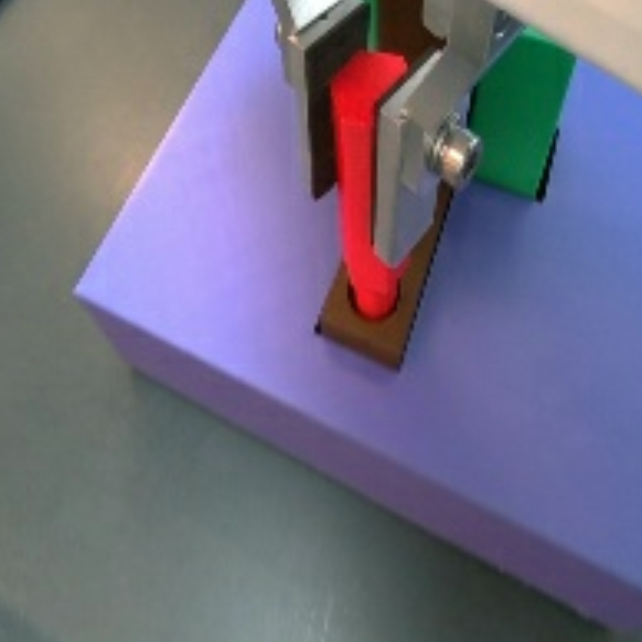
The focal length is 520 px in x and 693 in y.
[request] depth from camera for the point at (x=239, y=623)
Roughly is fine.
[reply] about 21 centimetres
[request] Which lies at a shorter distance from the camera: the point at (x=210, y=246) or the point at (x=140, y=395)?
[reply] the point at (x=210, y=246)
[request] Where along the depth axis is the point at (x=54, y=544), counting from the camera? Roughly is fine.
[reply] about 23 centimetres
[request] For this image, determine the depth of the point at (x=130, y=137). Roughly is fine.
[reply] about 32 centimetres
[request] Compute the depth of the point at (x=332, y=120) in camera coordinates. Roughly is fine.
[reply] about 14 centimetres
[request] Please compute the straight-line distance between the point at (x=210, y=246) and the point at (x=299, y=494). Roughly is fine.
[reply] about 9 centimetres
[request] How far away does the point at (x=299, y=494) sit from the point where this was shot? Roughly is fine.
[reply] about 22 centimetres
